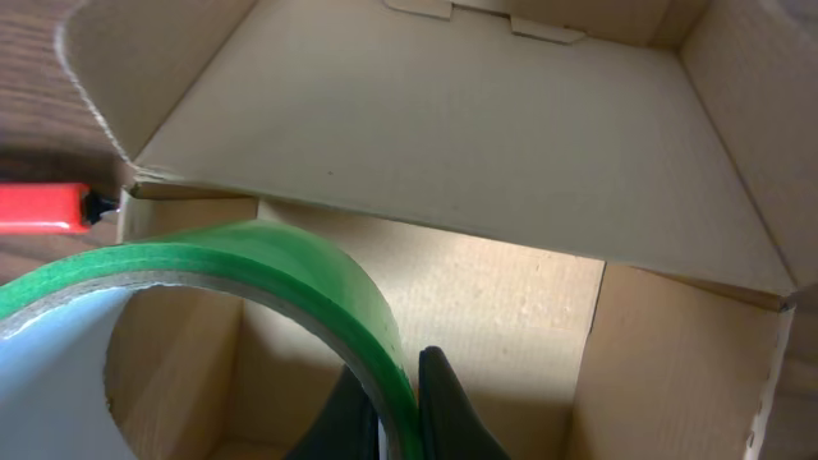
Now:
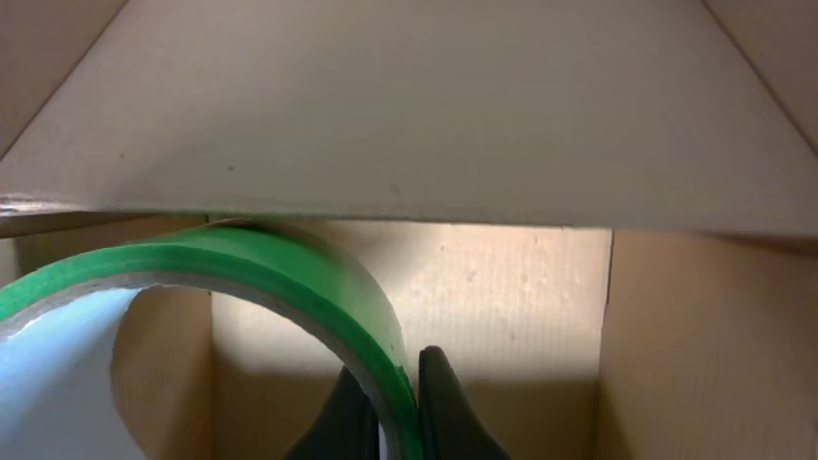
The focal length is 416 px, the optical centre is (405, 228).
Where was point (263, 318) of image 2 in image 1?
hidden
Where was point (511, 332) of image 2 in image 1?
[504, 348]
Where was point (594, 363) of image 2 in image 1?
[572, 388]
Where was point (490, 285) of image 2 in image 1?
[492, 302]
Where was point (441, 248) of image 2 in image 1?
[455, 265]
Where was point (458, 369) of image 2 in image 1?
[457, 372]
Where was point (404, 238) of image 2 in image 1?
[425, 249]
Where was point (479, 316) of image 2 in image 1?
[479, 328]
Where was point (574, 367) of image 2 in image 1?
[554, 387]
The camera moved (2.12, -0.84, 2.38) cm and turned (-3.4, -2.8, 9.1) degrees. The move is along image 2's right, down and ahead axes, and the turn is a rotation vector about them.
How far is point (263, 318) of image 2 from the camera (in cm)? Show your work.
In image 1: hidden, so can't triangulate
Depth by eye ≈ 19.4 cm
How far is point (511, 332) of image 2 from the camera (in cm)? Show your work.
In image 1: (504, 348)
Lens distortion: small
Corrected for the turn = (504, 348) rotated by (3.4, 2.8, -9.1) degrees = (540, 305)
Shift in x = 540 - 511 = 29 px
Pixels from centre = 540 - 405 = 135 px
Depth = (focal length · move right - pixels from centre · move ahead) / shift = (416 · 2.12 - 135 · 2.38) / 29 = (881.92 - 321.3) / 29 = 560.62 / 29 = 19.3 cm
